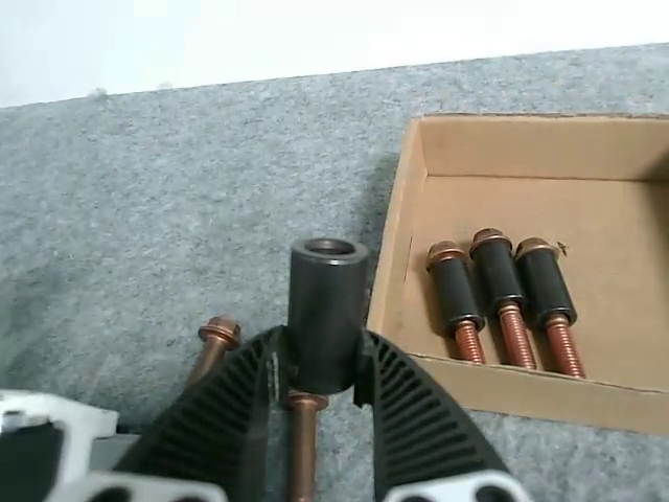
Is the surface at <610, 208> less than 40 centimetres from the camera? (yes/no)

yes

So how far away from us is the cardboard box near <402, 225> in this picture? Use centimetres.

about 22.3 centimetres

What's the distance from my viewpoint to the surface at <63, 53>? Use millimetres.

about 399 millimetres

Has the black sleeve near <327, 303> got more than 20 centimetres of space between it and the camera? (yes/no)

no

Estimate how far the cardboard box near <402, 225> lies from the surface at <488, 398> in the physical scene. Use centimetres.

about 8.6 centimetres

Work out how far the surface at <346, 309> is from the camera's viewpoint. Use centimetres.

about 11.8 centimetres

